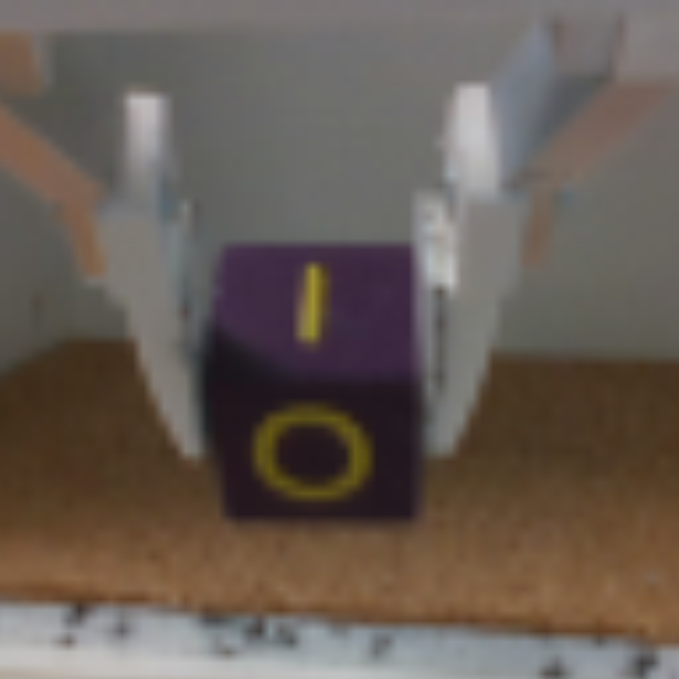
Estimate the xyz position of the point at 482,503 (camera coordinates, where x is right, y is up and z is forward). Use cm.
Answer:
(4.1, -4.8, 32.1)

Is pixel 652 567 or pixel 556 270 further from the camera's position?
pixel 556 270

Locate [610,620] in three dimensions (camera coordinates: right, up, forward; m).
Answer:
(0.060, -0.062, 0.245)

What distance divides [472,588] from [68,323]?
0.339 meters

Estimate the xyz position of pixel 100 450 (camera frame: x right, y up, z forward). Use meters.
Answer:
(-0.079, -0.037, 0.371)

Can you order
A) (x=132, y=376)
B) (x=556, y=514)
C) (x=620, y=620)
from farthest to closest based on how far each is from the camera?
(x=132, y=376) → (x=556, y=514) → (x=620, y=620)

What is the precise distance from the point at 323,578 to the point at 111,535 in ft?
0.207

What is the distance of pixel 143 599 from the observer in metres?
0.258

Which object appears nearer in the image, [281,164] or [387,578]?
[387,578]

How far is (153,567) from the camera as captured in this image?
274 millimetres

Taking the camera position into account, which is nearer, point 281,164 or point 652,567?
point 652,567

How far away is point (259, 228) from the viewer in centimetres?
54.0

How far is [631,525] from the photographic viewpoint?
305 millimetres

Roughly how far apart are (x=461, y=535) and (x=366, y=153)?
0.270m

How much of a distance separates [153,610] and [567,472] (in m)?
0.151

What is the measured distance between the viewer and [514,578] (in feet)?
0.878

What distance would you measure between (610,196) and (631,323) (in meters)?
0.060

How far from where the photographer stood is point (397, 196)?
1.735ft

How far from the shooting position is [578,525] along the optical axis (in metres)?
0.305

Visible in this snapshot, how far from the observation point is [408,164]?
20.66 inches

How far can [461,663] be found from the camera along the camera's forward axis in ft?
0.811

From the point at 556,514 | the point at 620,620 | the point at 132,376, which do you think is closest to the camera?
the point at 620,620

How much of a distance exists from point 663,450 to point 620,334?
157 millimetres
